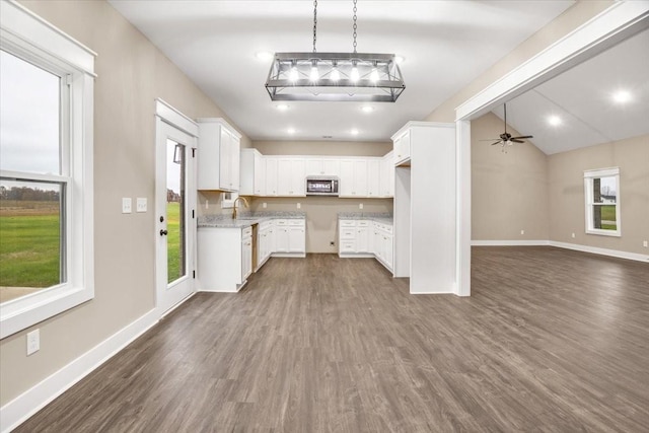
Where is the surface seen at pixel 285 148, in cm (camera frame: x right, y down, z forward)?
(-98, -171, 756)

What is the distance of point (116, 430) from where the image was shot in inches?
61.4

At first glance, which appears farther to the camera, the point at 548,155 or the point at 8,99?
the point at 548,155

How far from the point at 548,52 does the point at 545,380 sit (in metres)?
2.63

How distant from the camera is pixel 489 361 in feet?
7.56

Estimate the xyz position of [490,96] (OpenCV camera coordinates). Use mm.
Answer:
(1873, -1352, 3395)

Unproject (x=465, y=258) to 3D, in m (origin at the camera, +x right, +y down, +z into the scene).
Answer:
(1.89, 0.56, 4.02)

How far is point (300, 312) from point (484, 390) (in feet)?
6.24

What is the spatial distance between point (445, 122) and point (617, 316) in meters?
3.18

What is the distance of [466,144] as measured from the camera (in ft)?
13.2

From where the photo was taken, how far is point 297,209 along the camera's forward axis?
752cm

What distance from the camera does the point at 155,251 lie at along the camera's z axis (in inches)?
121

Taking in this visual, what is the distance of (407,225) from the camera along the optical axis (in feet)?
16.4

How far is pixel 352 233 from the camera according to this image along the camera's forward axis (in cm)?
691

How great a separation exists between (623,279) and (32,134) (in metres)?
7.58

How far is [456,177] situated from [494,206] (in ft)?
19.2

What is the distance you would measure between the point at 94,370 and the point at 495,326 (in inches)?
136

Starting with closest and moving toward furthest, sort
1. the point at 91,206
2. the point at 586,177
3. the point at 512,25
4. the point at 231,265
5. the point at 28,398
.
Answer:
the point at 28,398, the point at 91,206, the point at 512,25, the point at 231,265, the point at 586,177

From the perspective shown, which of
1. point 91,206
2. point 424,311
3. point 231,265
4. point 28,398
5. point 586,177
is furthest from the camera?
point 586,177

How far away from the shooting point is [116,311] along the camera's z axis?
8.19 feet

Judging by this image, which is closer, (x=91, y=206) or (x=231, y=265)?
(x=91, y=206)

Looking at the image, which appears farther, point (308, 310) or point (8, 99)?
point (308, 310)

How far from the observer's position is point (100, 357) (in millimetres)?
2275
